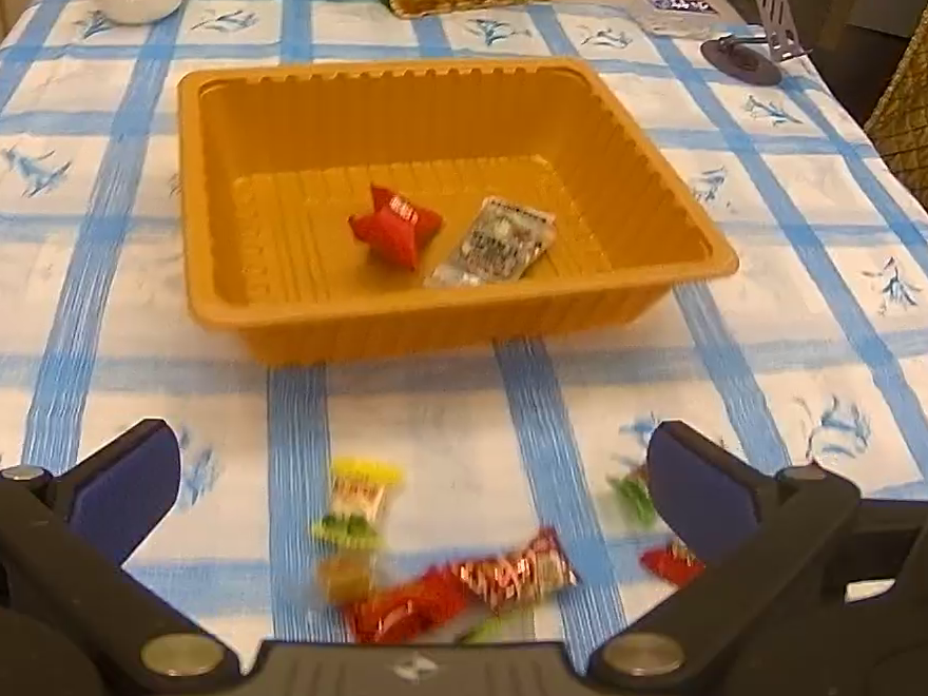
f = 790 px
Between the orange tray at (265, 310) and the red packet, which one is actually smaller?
the red packet

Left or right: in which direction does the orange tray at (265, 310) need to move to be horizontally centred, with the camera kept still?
right

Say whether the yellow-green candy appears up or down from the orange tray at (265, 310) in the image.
down

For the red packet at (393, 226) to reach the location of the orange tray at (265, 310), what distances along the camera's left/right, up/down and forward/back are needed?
left: 52mm, down: 37mm and back: 102mm

